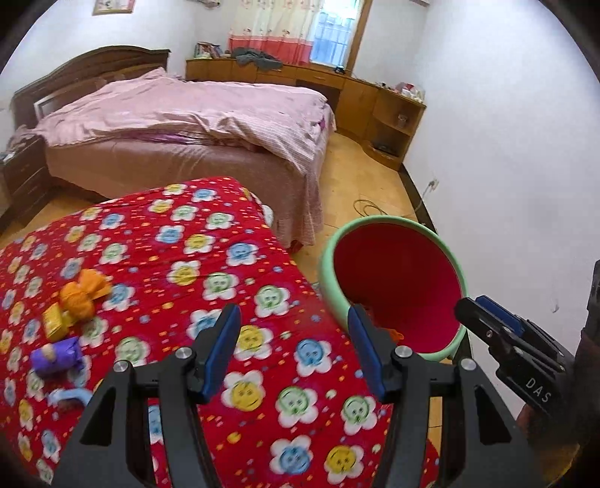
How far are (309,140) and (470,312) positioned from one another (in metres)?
0.78

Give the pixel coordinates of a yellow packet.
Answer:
(54,321)

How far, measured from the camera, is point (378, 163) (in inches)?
88.03

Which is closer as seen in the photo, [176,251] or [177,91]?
[176,251]

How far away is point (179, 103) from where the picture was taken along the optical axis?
1.02m

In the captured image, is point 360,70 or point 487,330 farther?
point 360,70

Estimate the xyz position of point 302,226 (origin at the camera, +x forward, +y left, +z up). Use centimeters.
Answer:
(84.7, -1.7, 8.0)

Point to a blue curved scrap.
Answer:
(69,396)

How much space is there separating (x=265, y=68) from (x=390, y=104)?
1.63m

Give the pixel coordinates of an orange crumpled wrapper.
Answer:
[84, 294]

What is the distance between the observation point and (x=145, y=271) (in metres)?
0.23

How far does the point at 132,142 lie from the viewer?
727 millimetres

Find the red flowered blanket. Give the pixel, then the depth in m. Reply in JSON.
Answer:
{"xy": [180, 262], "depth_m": 0.248}

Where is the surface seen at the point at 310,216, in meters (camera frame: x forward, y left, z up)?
(0.824, -0.046, 0.114)

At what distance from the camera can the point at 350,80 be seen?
2215 mm

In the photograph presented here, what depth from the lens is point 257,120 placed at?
2.291 feet

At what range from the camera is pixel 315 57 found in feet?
8.06

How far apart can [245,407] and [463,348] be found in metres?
1.05

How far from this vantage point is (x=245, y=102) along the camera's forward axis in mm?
1087

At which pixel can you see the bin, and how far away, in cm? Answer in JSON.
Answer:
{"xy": [330, 270], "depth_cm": 26.7}

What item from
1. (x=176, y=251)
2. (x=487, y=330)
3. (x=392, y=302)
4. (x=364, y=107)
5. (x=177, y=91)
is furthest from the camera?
(x=364, y=107)

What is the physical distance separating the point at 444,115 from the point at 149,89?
8.396 feet

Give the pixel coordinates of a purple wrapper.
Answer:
(59, 360)
